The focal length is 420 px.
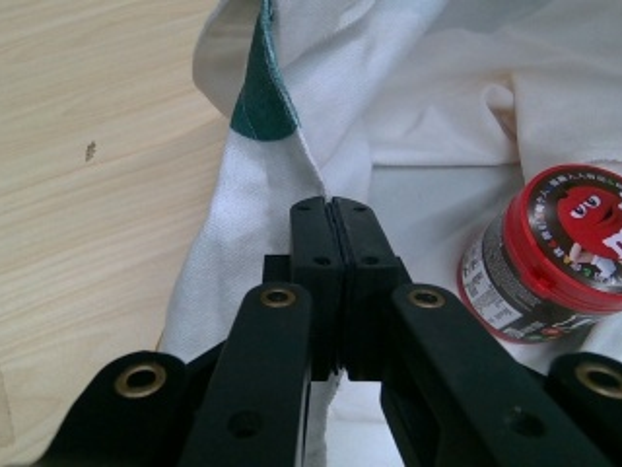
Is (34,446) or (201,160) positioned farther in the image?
(201,160)

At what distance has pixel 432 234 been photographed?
0.25 metres

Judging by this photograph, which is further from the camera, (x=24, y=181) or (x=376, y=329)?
(x=24, y=181)

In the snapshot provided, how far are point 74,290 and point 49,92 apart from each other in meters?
0.16

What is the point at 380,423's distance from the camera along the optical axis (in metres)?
0.19

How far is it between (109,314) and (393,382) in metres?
0.19

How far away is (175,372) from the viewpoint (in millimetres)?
60

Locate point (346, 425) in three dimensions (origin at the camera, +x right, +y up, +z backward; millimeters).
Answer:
(16, -85, -187)

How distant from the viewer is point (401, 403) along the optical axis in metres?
0.07

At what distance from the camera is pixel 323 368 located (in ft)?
0.27

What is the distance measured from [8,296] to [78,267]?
0.04 meters

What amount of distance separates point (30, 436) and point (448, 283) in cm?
22.7

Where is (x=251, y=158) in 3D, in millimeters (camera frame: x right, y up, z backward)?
(-19, 24, -134)

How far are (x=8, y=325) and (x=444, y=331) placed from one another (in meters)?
0.24

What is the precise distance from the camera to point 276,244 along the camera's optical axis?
0.14m

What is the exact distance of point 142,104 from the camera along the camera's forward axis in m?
0.29

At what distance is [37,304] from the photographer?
22.6 centimetres

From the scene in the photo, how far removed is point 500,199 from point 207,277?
0.20m

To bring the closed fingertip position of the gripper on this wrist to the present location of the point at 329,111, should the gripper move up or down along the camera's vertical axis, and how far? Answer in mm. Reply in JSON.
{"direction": "up", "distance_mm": 45}

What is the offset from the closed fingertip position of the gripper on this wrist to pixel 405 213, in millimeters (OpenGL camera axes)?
(51, 15, -148)

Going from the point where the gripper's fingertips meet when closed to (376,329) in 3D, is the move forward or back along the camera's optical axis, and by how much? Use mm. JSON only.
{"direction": "back", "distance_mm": 29}

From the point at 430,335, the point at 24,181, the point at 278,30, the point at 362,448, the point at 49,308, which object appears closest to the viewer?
the point at 430,335

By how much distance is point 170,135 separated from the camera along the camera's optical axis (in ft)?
0.93

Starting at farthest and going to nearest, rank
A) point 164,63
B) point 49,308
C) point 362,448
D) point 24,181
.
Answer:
point 164,63 > point 24,181 > point 49,308 > point 362,448

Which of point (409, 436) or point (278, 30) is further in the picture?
point (278, 30)

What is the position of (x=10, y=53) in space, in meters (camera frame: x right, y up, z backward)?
(-0.227, 0.136, -0.311)

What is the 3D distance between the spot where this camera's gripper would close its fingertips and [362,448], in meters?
0.11
